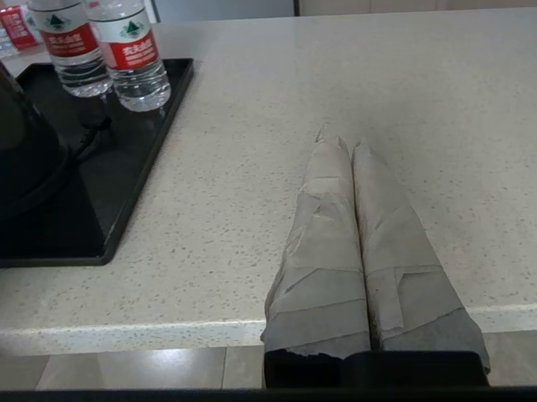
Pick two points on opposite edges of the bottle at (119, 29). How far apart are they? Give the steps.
True size ≈ 6.2 cm
Edges: (96, 38), (149, 20)
Size in pixels = sqrt((149 - 96)^2 + (38 - 20)^2) = 56 px
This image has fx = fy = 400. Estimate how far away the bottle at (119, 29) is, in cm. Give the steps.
Depth = focal length * true size / size in pixels = 400 * 6.2 / 56 = 44.3 cm
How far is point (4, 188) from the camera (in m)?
0.361
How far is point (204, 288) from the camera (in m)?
0.314
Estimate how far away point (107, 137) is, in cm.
45.8
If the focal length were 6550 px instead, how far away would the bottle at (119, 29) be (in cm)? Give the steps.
Depth = focal length * true size / size in pixels = 6550 * 6.2 / 56 = 725.2 cm
